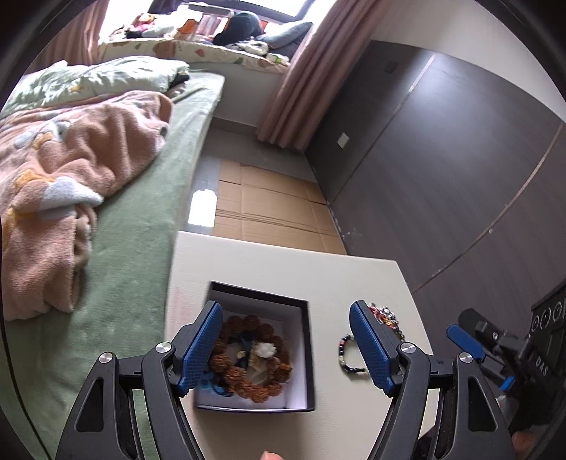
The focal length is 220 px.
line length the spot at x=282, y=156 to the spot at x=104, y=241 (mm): 1545
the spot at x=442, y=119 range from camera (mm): 618
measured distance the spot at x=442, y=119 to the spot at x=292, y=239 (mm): 905
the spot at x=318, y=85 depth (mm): 1200
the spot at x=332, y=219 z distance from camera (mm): 1290
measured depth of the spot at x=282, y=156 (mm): 1578
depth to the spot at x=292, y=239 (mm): 1040
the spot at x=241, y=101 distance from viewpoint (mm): 1336
